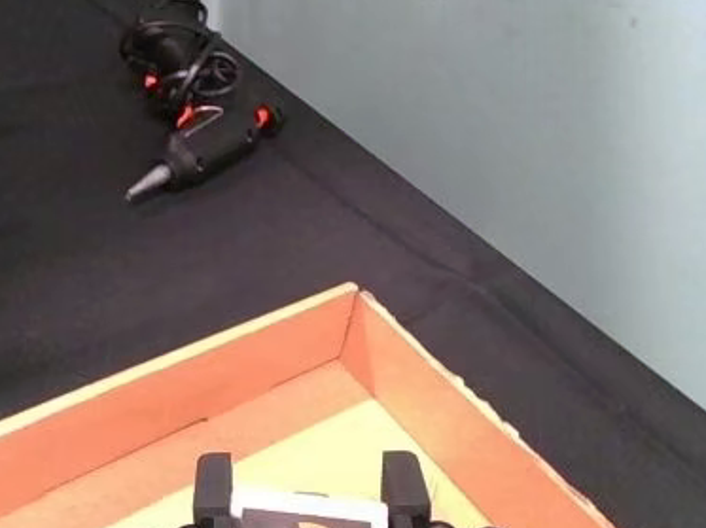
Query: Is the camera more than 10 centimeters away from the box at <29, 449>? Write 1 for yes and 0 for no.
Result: 1
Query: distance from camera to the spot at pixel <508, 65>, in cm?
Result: 70.1 centimeters
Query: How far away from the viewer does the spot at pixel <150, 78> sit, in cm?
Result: 41.1 centimeters
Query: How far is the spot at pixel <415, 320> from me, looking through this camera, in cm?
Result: 35.4 centimeters
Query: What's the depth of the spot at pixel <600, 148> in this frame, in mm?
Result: 657 millimeters
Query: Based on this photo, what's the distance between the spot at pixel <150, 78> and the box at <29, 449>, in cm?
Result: 24.8 centimeters
